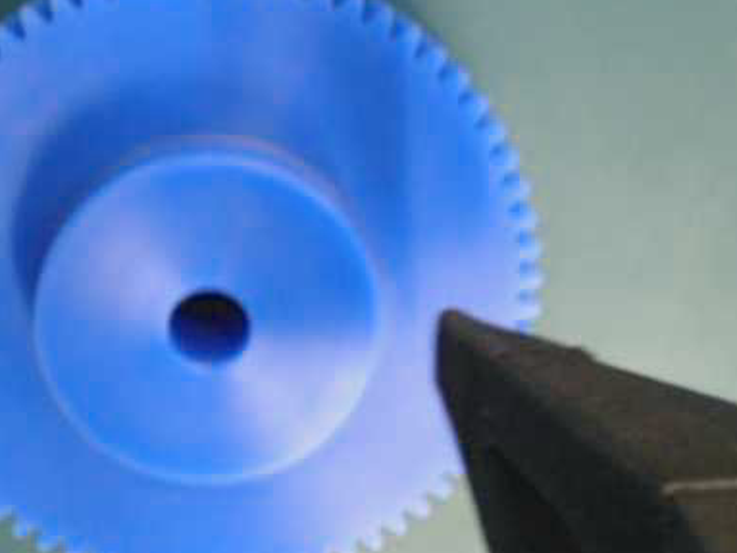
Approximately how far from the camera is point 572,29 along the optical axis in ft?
0.652

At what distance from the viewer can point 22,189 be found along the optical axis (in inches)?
7.09

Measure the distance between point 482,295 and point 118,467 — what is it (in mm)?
65

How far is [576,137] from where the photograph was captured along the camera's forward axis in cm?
20.5

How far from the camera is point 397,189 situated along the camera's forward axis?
187 mm

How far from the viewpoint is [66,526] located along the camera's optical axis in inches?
7.82

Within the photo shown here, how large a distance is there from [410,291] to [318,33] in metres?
0.042

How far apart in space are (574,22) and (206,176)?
66mm

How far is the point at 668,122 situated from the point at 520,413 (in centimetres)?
9.1

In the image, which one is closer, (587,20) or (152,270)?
(152,270)

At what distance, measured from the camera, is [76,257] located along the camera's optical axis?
0.175 m

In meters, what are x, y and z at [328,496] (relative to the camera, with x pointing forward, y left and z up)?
(0.202, 0.007, -0.036)

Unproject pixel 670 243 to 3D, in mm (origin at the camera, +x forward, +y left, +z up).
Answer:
(213, -51, 6)

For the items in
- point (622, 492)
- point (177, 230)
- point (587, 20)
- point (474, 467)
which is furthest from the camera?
point (587, 20)

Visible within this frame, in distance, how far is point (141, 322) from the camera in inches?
7.09

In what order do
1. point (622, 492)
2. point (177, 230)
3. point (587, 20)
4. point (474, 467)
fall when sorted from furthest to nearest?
1. point (587, 20)
2. point (177, 230)
3. point (474, 467)
4. point (622, 492)

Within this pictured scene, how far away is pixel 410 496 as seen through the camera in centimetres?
20.4

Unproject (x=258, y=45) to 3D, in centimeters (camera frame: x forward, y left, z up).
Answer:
(17.8, 1.6, 3.4)

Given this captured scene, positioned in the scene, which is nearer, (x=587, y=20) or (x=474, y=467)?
(x=474, y=467)

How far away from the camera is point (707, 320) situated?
0.718 feet

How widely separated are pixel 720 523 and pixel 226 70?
0.351 feet

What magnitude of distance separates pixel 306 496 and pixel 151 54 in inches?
2.99

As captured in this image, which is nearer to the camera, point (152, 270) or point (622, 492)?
point (622, 492)
